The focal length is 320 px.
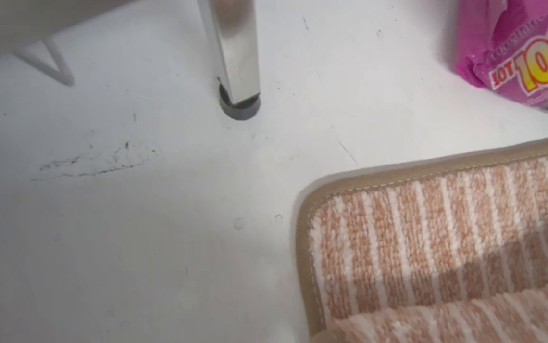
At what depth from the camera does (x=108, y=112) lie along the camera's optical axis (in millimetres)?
139

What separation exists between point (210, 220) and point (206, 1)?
0.270 feet

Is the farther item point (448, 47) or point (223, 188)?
point (448, 47)

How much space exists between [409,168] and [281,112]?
67 millimetres

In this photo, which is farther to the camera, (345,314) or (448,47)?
(448,47)

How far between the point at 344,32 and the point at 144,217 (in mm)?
121

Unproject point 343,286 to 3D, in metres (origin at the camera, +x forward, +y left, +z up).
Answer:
(0.138, -0.031, -0.047)

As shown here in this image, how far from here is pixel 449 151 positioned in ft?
0.508

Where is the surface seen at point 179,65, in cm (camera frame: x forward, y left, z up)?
(14.5, 4.0, 4.3)

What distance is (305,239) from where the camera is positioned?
0.459 feet

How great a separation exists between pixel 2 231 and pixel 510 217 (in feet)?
0.718

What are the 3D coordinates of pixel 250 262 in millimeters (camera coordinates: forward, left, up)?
(136, 9, -35)

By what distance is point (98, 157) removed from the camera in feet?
0.446

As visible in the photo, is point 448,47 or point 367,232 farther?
point 448,47

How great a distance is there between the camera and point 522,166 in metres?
0.158

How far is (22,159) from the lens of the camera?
13.3cm

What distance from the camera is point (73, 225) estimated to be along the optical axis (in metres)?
0.131

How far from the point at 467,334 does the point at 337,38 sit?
13.4cm

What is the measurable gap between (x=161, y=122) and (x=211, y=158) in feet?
0.081

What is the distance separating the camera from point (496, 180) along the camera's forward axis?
0.155 metres

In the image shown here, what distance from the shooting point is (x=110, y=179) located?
0.443ft
